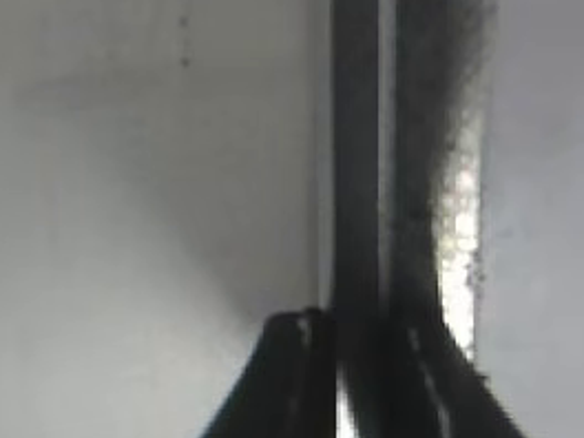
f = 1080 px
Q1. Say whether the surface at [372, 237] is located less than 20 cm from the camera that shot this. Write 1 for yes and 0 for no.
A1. 1

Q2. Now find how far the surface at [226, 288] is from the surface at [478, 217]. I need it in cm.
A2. Around 3.3 cm.

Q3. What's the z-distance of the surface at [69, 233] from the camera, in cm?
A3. Maybe 13.4 cm.

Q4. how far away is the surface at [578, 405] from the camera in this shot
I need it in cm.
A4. That's 14.1 cm.

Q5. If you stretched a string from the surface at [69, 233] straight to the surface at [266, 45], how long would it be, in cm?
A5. Somewhere around 3.4 cm.

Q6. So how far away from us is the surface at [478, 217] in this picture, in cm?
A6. Its depth is about 12.7 cm.

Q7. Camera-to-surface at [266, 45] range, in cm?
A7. 12.3 cm or so.

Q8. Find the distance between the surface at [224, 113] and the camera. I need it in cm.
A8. I'd say 12.7 cm.

